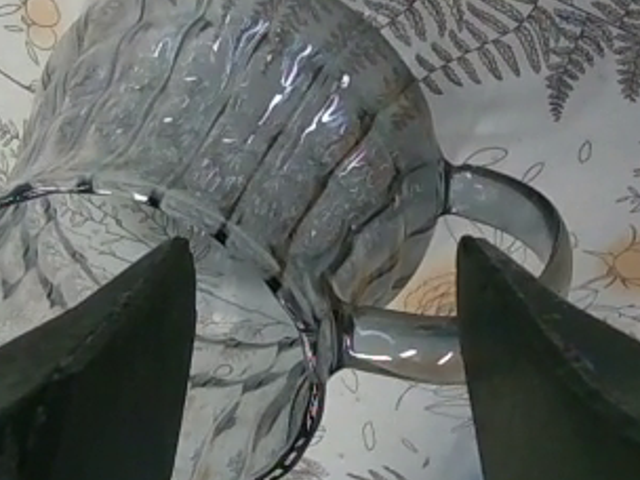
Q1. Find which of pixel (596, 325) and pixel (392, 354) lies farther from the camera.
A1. Pixel (392, 354)

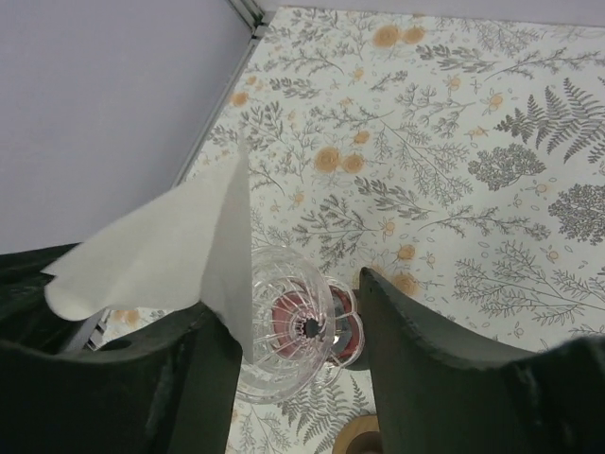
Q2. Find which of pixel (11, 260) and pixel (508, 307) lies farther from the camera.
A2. Pixel (508, 307)

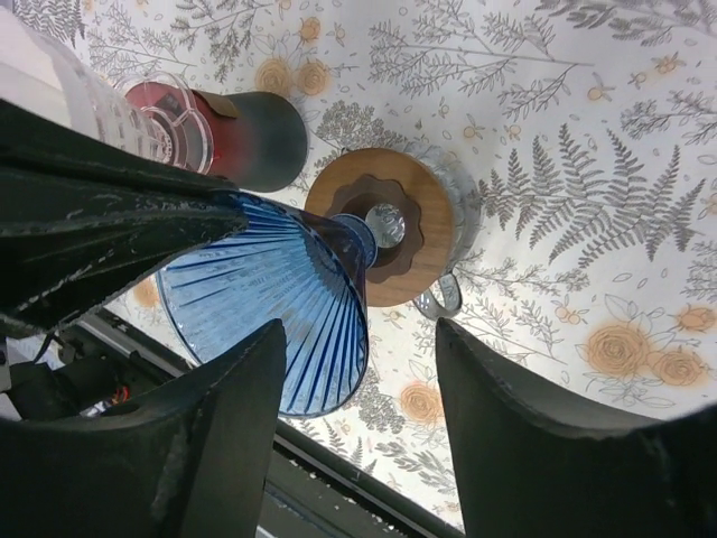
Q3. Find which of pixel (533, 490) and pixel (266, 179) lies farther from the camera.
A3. Pixel (266, 179)

